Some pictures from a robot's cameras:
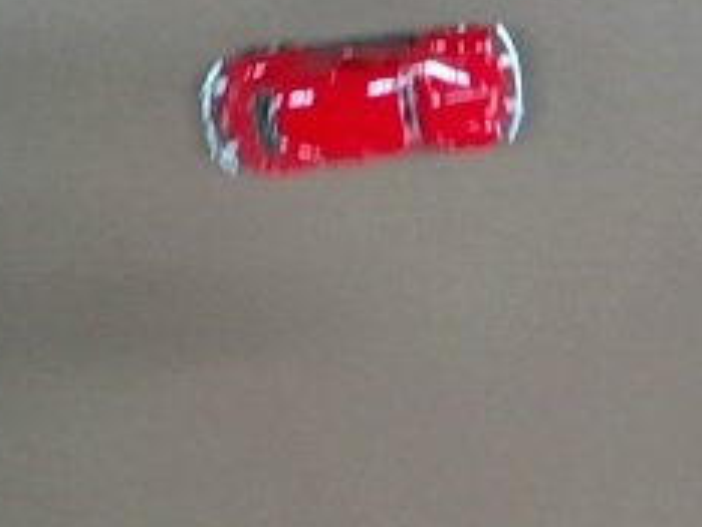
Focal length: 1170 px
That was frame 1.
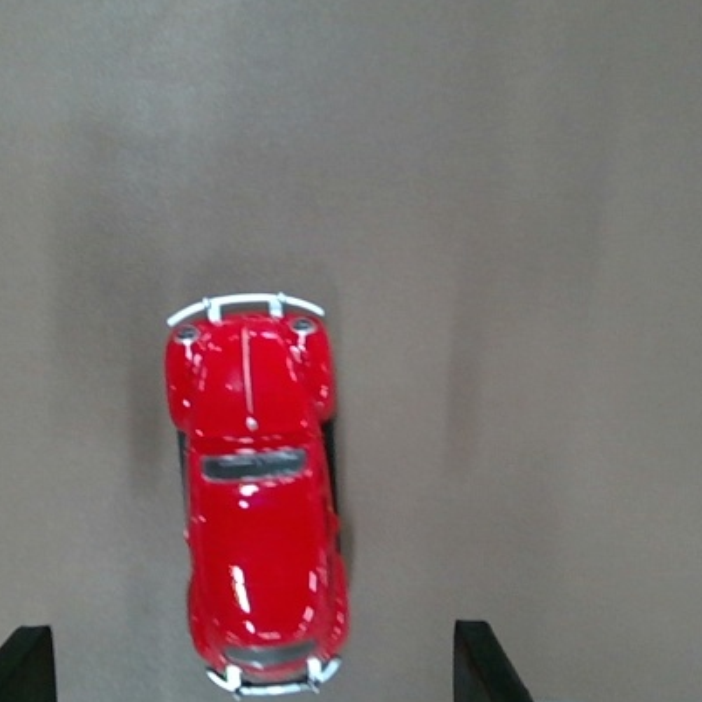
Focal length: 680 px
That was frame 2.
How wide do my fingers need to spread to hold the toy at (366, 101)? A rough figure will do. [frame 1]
4 centimeters.

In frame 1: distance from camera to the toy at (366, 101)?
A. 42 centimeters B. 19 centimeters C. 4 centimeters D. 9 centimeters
A.

